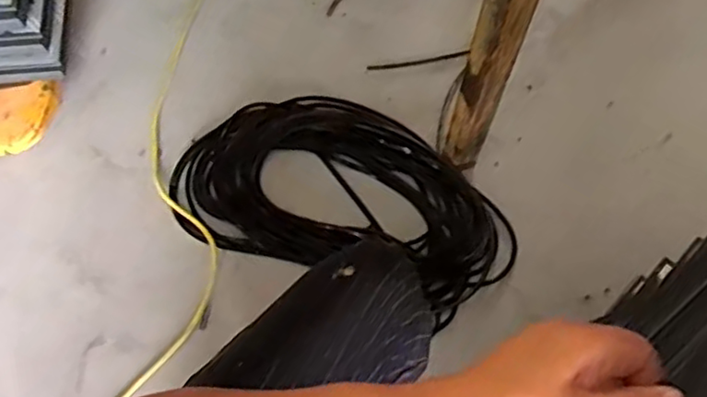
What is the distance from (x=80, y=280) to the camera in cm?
104.2

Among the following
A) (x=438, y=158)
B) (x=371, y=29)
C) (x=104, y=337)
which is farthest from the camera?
(x=371, y=29)

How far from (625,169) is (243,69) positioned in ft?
2.384

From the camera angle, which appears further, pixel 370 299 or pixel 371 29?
pixel 371 29

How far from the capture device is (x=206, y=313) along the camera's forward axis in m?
1.024

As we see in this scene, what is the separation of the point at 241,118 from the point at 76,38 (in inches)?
14.64

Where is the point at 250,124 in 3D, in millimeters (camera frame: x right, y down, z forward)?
(-179, -128, 1127)

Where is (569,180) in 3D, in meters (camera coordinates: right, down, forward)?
(0.389, -0.032, 1.156)

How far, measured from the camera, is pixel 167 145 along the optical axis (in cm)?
116.3

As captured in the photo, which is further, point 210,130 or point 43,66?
point 210,130

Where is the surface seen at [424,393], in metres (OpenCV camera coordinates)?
(0.033, 0.091, 0.296)

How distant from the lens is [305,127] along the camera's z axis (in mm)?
1139

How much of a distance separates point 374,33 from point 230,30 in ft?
0.907

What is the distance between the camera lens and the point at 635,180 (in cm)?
115.7

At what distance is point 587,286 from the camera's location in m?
1.060

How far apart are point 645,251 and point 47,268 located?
99.0 cm

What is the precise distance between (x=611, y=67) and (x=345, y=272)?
0.884 m

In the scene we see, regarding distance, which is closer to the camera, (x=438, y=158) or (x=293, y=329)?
(x=293, y=329)

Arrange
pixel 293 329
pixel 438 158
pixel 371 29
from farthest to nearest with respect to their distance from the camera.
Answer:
pixel 371 29
pixel 438 158
pixel 293 329

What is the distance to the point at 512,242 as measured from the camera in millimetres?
1094

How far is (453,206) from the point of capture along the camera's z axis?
1.106m

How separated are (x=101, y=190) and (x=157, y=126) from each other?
0.499 feet

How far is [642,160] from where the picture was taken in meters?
1.170
